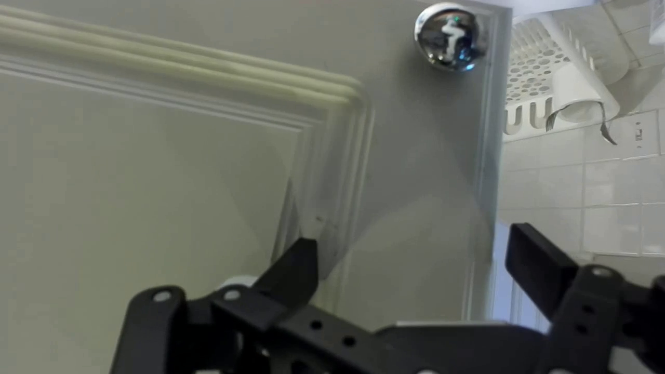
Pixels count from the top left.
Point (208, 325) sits 0.098 metres from the camera.
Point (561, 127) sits 0.898 metres from the camera.
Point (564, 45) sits 0.653 metres from the camera.
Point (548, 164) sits 0.908 metres from the camera.
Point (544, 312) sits 0.134 metres from the camera.
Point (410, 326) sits 0.096 metres from the camera.
